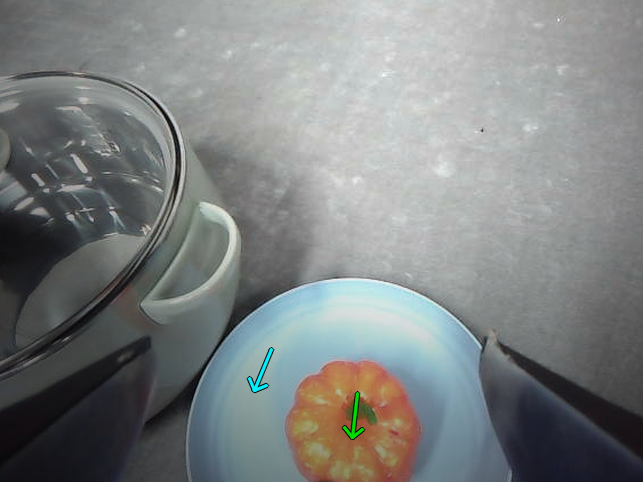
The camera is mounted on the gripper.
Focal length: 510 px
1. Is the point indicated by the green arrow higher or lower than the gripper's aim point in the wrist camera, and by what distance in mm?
Down 124 millimeters
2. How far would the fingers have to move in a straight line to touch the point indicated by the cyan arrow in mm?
241 millimeters
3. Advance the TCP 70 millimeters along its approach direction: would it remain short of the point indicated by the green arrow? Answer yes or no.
Yes
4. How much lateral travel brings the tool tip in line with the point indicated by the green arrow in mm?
Right 19 millimeters
